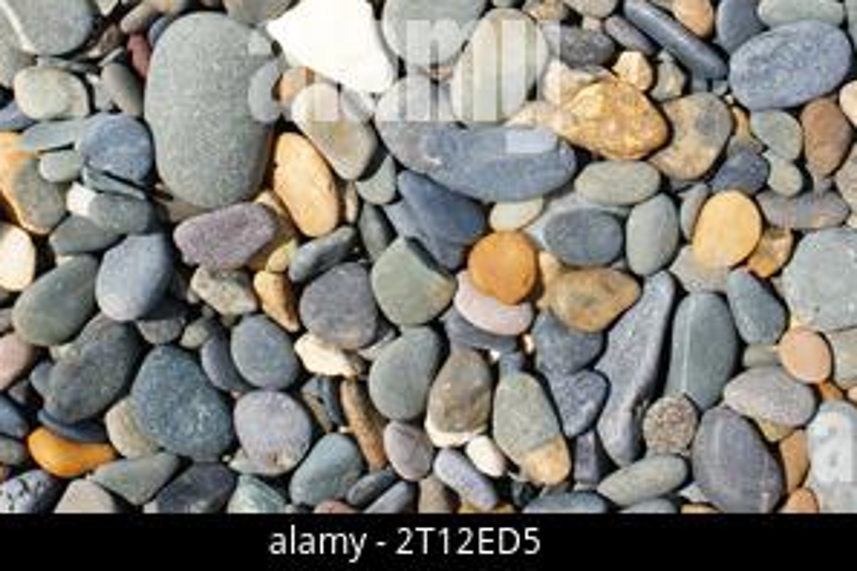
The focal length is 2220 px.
the pebble at (206, 111) vs the orange pebble at (67, 454) bigger ... the pebble
real distance the beige pebble at (304, 186) to the pebble at (206, 111) ... 3.9 centimeters
the brown pebble at (592, 298) - width ... 1.9 centimeters
width of the yellow-toned stone at (613, 122) in scene ... 2.4 centimeters
